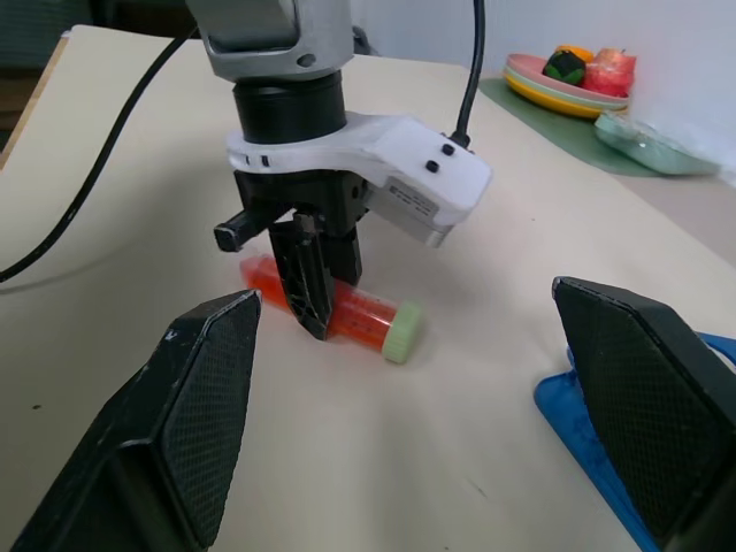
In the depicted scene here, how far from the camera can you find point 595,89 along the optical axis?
682 mm

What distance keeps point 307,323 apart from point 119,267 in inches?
4.80

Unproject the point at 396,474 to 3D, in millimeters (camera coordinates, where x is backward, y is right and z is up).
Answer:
(-206, 16, -90)

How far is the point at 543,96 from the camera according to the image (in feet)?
2.143

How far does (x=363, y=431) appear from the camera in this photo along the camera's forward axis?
0.717ft

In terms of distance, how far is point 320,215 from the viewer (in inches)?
8.38

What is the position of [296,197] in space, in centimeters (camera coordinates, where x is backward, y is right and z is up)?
(-20.5, -3.0, 3.5)

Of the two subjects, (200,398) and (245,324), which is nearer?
(200,398)

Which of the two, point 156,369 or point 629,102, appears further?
point 629,102

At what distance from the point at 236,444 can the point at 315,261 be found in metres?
0.148

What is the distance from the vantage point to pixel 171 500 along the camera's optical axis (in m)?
0.060

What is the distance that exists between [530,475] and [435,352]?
3.14 inches

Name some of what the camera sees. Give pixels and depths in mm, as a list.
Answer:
- tube (365,315): 246 mm

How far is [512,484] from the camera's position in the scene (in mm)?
212

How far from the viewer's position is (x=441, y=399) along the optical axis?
240 mm

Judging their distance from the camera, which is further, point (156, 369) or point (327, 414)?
point (327, 414)

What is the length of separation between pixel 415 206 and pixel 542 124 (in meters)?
0.552

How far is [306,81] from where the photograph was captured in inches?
7.25
